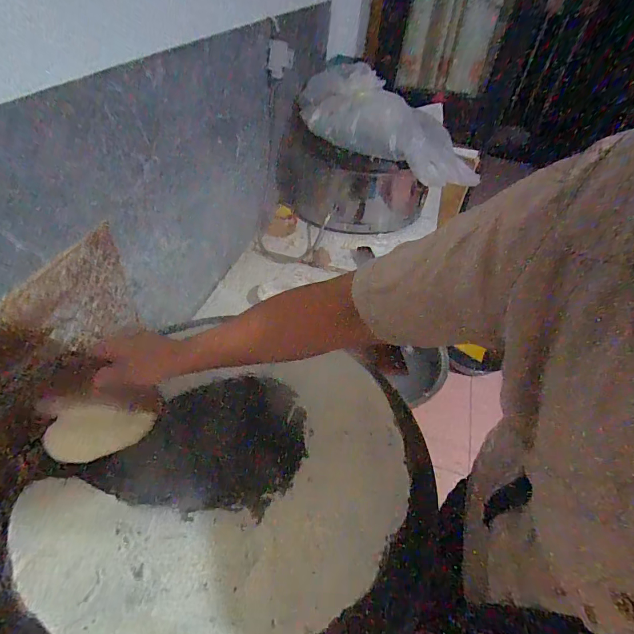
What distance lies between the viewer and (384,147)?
1199mm

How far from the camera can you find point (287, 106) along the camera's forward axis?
3.846 ft

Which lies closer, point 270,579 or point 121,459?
point 270,579

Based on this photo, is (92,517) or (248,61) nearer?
(92,517)

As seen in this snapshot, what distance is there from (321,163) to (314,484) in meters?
1.020

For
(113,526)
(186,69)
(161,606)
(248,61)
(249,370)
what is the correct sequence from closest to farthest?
(161,606) < (113,526) < (249,370) < (186,69) < (248,61)

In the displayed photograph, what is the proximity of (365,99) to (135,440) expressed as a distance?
3.823 feet

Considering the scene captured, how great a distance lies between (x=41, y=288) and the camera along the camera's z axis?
0.574 meters

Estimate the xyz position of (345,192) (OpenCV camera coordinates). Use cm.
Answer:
(9.7, -42.0, 129.5)

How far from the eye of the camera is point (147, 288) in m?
0.843

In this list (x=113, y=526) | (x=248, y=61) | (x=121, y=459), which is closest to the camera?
(x=113, y=526)

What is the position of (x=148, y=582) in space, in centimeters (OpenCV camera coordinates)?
(-17.9, 28.2, 40.9)

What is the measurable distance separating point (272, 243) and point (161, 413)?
2.692ft

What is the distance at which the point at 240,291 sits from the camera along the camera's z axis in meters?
1.149

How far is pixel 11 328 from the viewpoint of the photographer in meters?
0.540

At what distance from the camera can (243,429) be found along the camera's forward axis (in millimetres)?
532

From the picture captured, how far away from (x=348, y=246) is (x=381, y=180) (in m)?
0.239

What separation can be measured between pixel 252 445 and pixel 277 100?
103.0 centimetres

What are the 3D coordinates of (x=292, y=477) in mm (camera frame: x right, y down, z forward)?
(-32, 211, 504)

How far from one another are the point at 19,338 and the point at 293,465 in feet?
1.415

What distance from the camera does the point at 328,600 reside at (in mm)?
414

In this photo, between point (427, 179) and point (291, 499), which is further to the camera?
point (427, 179)

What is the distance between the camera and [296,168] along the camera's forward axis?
1253mm
